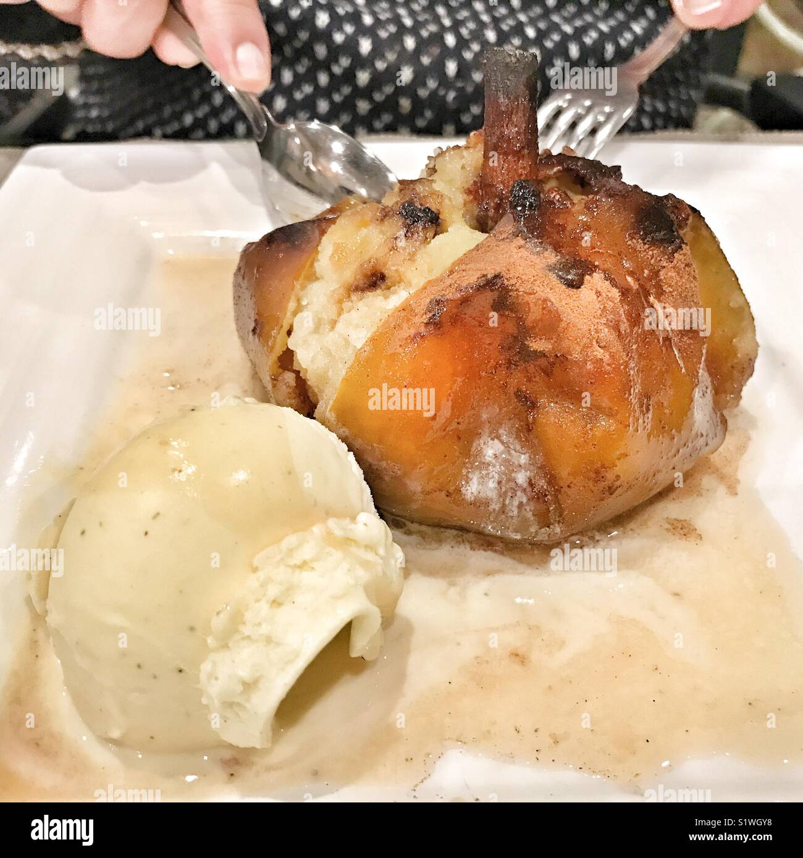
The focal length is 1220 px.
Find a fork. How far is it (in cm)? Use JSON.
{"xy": [601, 107], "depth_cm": 29.1}
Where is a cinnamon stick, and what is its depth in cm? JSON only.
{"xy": [508, 129], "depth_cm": 22.8}
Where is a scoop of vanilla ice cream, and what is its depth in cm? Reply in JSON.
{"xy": [217, 574], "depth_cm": 19.4}
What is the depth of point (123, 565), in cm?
19.4
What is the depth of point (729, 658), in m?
0.212
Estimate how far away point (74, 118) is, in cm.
31.8
